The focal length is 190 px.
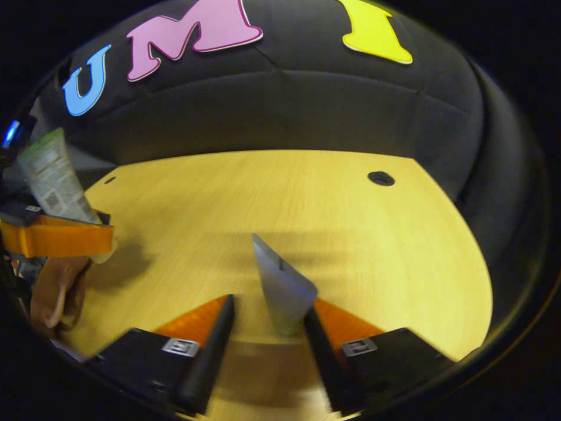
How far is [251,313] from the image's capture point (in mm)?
151

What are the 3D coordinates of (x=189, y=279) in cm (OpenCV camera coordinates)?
(-10.3, 9.0, 18.4)

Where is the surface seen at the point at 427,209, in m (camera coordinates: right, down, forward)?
(0.258, -0.005, 0.253)

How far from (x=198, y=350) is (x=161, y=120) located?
563mm

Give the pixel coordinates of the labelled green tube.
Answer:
[54, 176]

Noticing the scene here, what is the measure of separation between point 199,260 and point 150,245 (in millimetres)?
95

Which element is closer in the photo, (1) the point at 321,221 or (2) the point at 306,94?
(1) the point at 321,221

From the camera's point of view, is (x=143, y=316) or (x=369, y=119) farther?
(x=369, y=119)

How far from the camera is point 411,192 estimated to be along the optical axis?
0.960 ft

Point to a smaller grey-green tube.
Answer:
[285, 284]

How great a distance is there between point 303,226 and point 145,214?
28.6cm

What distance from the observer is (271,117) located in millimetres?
387

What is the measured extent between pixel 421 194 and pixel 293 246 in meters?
0.282

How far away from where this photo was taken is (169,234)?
0.804 feet

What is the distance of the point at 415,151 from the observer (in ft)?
1.293

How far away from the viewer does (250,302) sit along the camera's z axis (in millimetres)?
163

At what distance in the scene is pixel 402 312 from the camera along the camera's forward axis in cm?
13.3

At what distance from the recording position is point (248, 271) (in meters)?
0.194

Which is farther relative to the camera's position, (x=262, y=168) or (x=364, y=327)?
(x=262, y=168)
